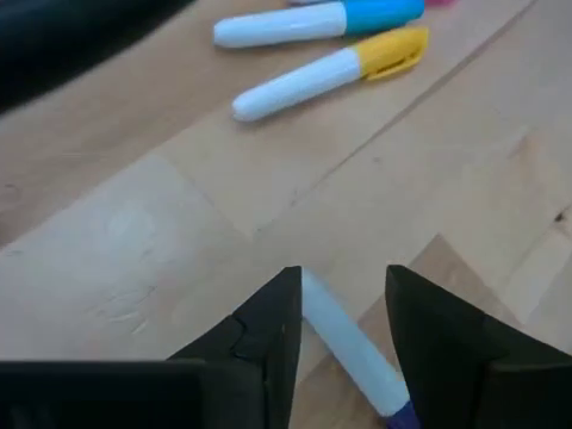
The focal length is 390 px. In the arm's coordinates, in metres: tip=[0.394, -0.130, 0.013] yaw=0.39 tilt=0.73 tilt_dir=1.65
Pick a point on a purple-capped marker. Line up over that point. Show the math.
Purple-capped marker: at (348, 356)
Where the gripper would land: (332, 293)
Offset right in the image ≈ 0.003 m
Offset up in the image ≈ -0.020 m
Image right, in the arm's axes = (cos(yaw), sin(yaw)) = (cos(0.39), sin(0.39)) = (0.925, 0.380)
Image up, in the arm's axes = (-sin(yaw), cos(yaw)) = (-0.380, 0.925)
Move = offset right * image right + offset up * image up = 0.003 * (0.925, 0.380) + (-0.020) * (-0.380, 0.925) = (0.010, -0.017) m
New position = tip + move = (0.394, -0.130) + (0.010, -0.017) = (0.404, -0.147) m
Distance to move = sqrt(0.010^2 + (-0.017)^2) = 0.01972 m
Lined up already (within 0.02 m)? 0.01972 < 0.02, so yes
